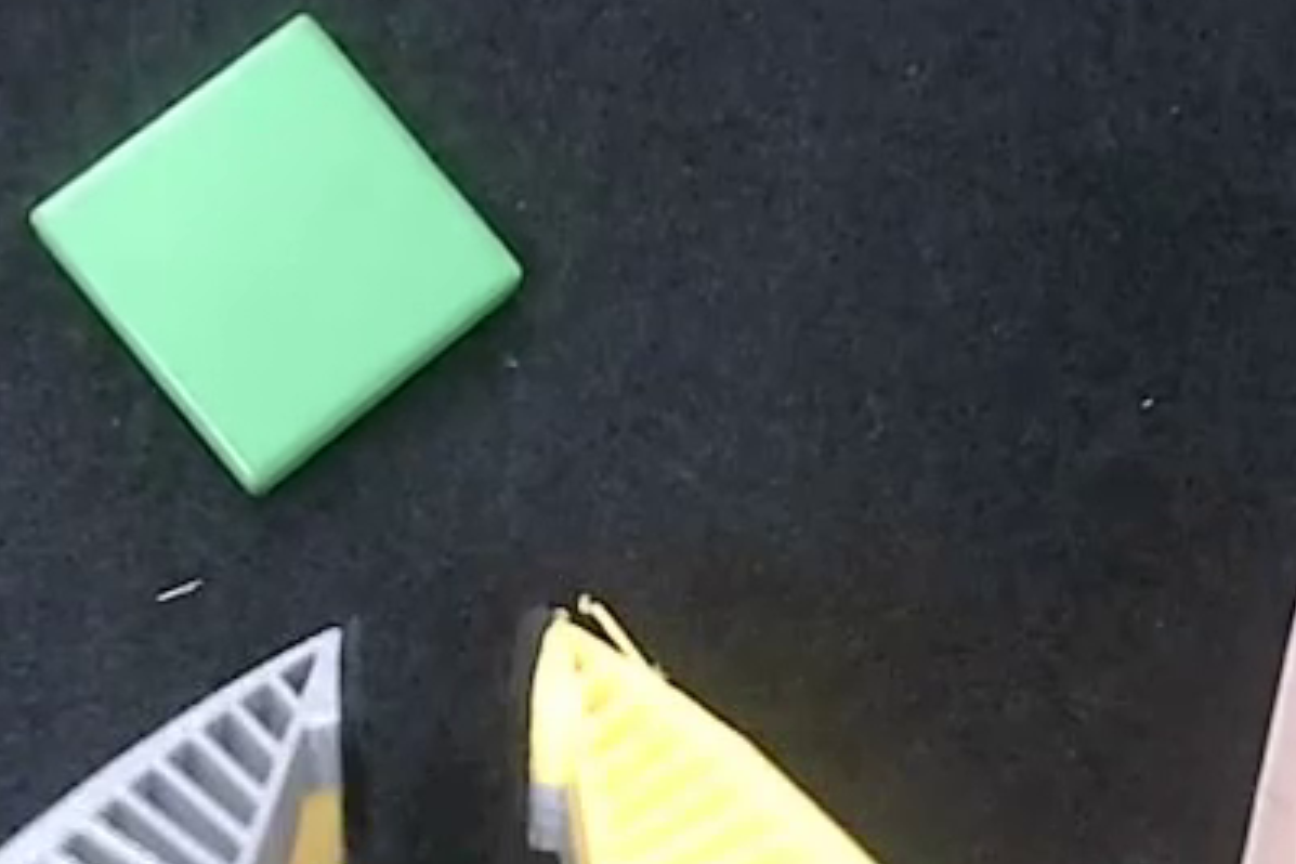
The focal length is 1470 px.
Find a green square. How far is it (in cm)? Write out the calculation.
Position in the image: (277, 245)
Edge pixels: (166, 110), (392, 390)
Apparent size = sqrt((392 - 166)^2 + (390 - 110)^2) = 360 px
Actual size ≈ 3.4 cm
Distance = focal length * actual size / apparent size = 1470 * 3.4 / 360 = 13.9 cm
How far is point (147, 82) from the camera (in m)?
0.15
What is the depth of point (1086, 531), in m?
0.15
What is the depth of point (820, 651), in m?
0.15
